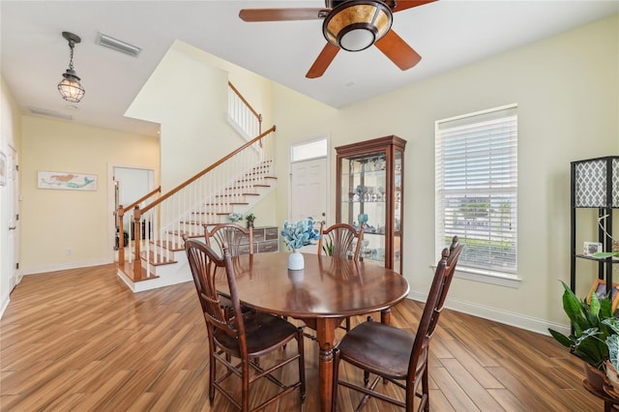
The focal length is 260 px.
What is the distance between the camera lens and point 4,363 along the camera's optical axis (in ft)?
6.57

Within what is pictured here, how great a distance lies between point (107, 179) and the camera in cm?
534

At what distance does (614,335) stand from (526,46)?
2626mm

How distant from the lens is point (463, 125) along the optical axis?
9.78 ft

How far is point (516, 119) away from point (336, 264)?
2351 mm

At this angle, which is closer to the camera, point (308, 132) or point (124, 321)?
point (124, 321)

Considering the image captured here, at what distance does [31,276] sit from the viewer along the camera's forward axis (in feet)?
14.5

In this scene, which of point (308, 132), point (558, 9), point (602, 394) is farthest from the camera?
point (308, 132)

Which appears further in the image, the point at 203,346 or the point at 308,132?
the point at 308,132

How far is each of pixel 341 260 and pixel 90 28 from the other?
2.97 metres

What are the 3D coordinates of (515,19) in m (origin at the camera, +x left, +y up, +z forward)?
(-1.71, 1.55, 2.18)

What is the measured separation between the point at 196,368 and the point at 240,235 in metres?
1.24

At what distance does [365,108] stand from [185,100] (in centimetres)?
371

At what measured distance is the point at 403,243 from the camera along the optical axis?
11.1 ft

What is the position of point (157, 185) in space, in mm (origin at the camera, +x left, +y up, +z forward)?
(3504, 478, 6031)

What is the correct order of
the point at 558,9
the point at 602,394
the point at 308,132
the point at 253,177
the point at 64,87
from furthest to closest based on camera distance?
the point at 253,177
the point at 308,132
the point at 64,87
the point at 558,9
the point at 602,394

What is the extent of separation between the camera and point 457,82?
2986mm

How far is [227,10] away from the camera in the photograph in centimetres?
205

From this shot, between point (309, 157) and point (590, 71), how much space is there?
11.2 feet

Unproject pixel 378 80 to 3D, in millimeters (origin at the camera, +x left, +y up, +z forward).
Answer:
(-852, 1543, 3230)

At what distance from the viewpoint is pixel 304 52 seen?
2596 millimetres

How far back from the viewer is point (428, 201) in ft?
10.6

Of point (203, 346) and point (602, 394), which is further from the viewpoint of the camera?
point (203, 346)
